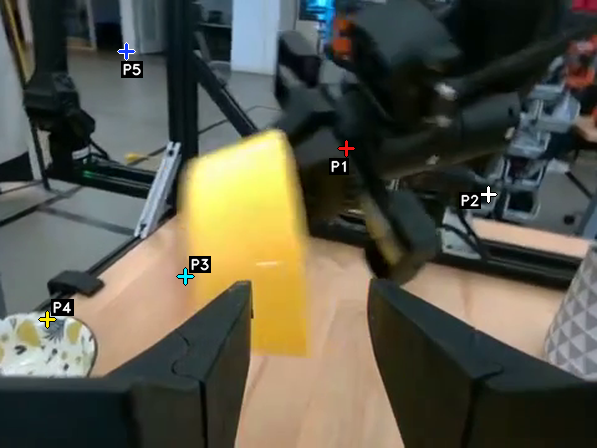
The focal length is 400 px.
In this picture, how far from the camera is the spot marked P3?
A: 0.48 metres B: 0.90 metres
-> A: 0.48 metres
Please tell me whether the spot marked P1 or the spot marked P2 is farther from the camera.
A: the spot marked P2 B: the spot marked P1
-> A: the spot marked P2
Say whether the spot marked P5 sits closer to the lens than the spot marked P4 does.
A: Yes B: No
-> B: No
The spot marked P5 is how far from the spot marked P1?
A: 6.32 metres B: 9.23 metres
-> A: 6.32 metres
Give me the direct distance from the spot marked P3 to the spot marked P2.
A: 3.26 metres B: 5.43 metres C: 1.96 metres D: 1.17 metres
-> C: 1.96 metres
